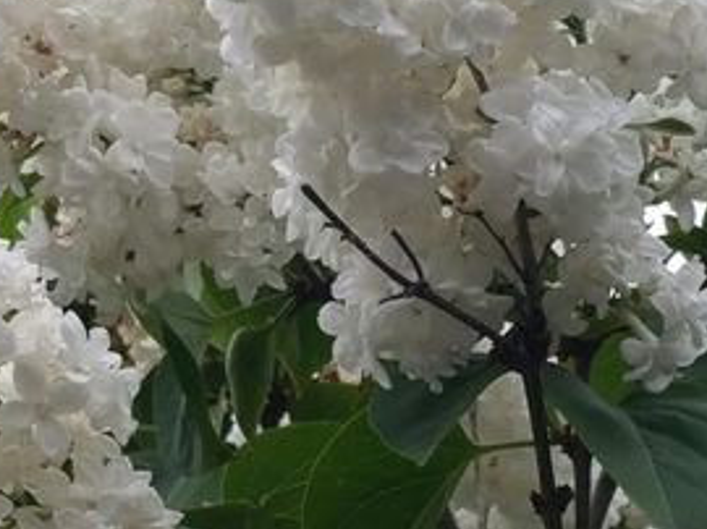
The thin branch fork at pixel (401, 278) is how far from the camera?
107.7 centimeters
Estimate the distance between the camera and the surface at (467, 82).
107.8 centimeters
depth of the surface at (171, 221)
122.4 centimeters
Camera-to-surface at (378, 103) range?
105.7 centimeters
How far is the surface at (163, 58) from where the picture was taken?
125.6 centimeters
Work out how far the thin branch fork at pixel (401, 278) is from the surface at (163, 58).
20.5 centimeters
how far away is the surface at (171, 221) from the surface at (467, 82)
16.8 centimeters
